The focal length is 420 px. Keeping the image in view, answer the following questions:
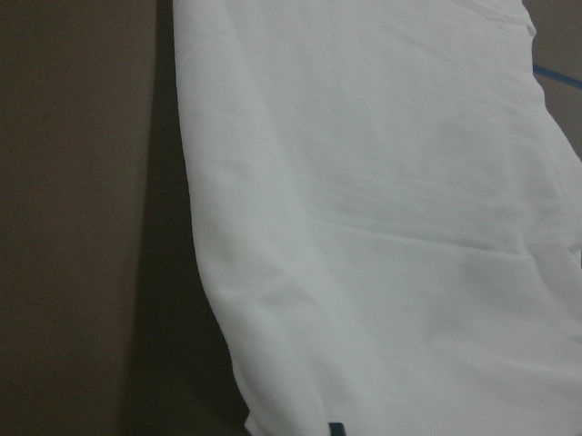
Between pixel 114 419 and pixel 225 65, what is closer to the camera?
pixel 114 419

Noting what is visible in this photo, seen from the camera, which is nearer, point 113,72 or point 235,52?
point 113,72

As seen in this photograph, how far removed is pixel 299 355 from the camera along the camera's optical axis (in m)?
0.183

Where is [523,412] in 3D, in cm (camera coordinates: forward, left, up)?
(25.3, -13.9, -11.6)

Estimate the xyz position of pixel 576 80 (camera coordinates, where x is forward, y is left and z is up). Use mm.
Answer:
(416, -282, 139)

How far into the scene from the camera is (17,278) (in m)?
0.167

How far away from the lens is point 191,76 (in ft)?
0.703

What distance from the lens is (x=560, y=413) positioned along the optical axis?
0.264 meters

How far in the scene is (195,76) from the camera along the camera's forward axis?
214mm

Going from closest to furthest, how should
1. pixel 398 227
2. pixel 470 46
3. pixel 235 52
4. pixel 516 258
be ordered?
pixel 235 52 < pixel 398 227 < pixel 516 258 < pixel 470 46

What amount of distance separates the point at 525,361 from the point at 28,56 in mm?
324

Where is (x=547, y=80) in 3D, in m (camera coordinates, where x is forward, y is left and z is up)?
(0.392, -0.238, 0.131)

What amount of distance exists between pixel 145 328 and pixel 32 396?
0.046m

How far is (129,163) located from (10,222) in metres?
0.055

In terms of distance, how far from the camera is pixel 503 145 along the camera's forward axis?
32.7 centimetres

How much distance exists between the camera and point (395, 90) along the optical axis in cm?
29.2

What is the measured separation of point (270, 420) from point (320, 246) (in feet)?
0.303

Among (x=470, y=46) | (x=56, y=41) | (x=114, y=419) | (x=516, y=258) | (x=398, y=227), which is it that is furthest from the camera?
(x=470, y=46)

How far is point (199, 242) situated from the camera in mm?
191

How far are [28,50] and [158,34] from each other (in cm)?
6.3

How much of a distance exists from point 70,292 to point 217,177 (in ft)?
0.260

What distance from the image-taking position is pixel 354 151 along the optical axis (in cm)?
25.9

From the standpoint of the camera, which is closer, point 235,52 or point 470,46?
point 235,52
